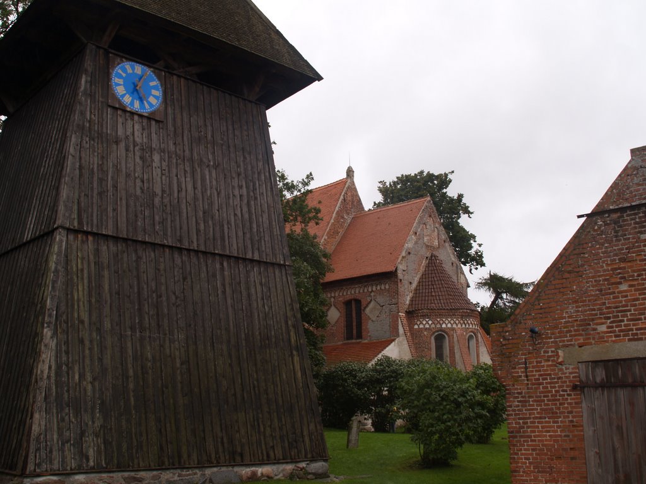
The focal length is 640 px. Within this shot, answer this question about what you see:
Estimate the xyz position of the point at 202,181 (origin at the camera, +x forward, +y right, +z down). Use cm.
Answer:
(1371, -257, -128)

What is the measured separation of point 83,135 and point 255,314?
16.1ft

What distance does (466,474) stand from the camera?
1355cm

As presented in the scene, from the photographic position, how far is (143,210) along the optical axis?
1251 cm

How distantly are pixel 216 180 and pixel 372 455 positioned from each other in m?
7.78

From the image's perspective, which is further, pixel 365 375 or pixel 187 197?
pixel 365 375

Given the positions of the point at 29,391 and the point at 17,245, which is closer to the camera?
the point at 29,391

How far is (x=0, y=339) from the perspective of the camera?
1209 cm

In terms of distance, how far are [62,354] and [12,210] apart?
4479mm

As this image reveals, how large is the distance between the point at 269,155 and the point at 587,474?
968 centimetres

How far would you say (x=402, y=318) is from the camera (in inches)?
1037

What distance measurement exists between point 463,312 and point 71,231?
18.8 meters

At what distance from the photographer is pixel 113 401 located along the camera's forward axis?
1081cm

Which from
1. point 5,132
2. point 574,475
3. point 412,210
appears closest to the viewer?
point 574,475

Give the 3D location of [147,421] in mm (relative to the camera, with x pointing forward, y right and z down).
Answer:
(11094, -3030, 3106)

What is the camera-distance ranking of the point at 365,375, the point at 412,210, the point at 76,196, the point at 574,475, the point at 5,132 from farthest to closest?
the point at 412,210 > the point at 365,375 > the point at 5,132 > the point at 76,196 > the point at 574,475

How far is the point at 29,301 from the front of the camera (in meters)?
11.5

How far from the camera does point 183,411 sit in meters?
11.6

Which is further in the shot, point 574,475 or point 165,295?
point 165,295

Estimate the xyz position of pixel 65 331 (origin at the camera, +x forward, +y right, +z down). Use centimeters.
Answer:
(1067, -427, 148)

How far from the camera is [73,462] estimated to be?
394 inches

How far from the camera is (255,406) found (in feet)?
41.6

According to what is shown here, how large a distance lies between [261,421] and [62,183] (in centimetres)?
584
